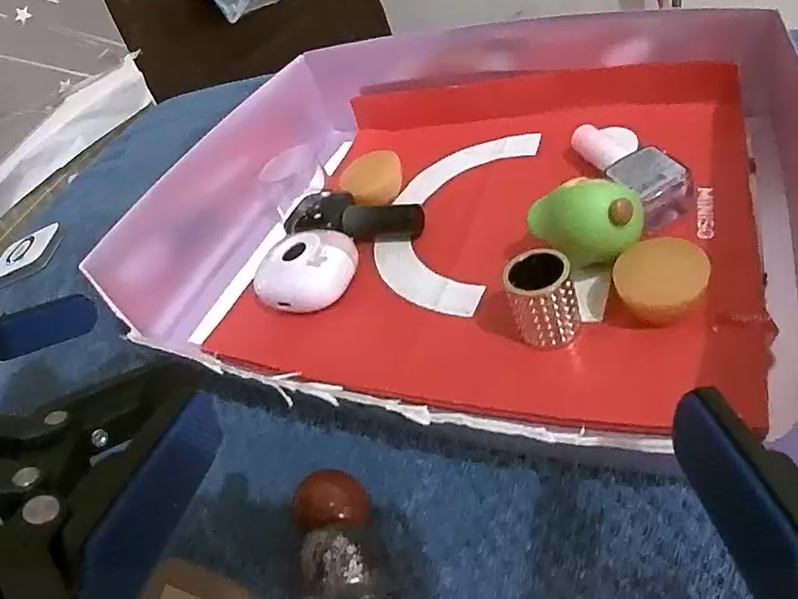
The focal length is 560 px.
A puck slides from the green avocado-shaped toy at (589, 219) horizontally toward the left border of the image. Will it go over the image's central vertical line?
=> yes
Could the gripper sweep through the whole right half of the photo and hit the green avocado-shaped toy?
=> yes
